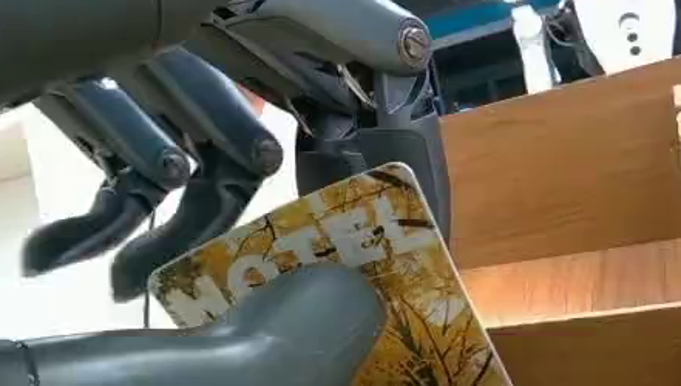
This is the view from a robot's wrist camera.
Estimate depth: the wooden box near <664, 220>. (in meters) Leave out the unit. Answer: 0.223
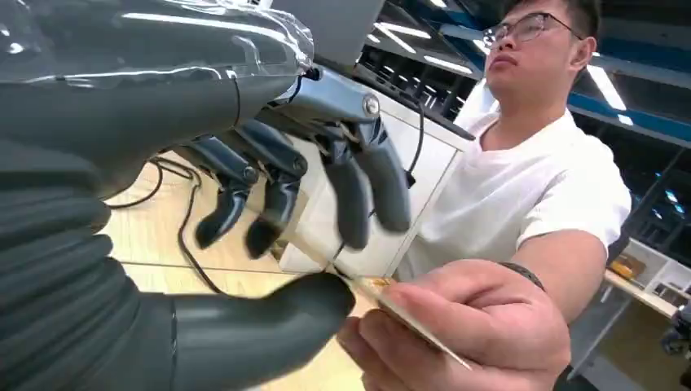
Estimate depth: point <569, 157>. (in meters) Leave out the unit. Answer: 0.596
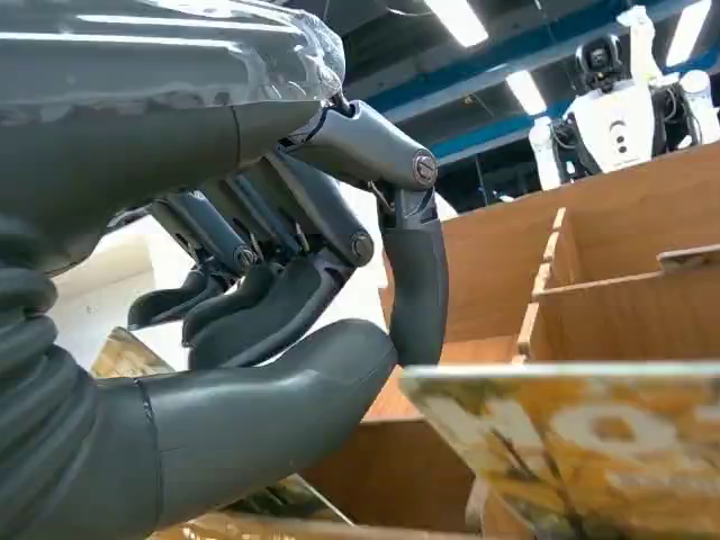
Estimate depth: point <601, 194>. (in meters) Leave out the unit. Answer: 0.199
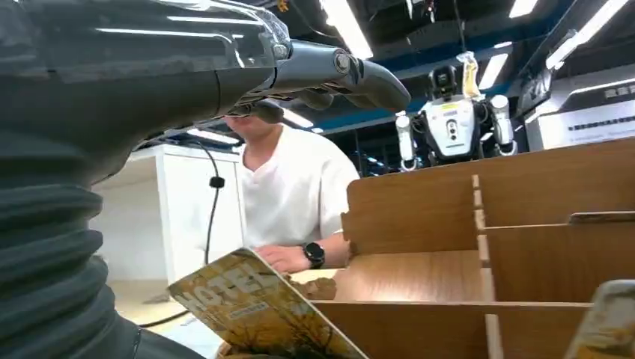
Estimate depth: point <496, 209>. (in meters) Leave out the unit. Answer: 0.215
